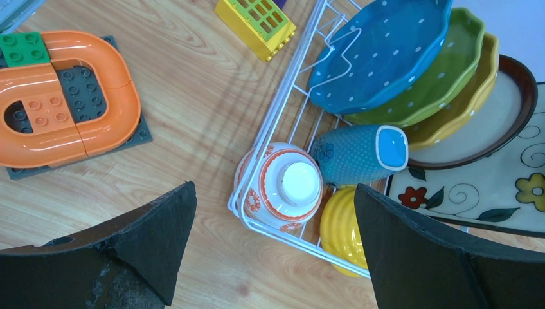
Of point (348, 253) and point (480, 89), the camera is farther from point (348, 253).
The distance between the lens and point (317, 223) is 15.6 inches.
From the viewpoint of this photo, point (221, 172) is 13.8 inches away.
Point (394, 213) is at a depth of 4.0 inches.
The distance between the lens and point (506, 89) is 14.1 inches.
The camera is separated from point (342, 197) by 14.7 inches.
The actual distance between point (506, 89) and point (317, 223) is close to 12.0 inches.
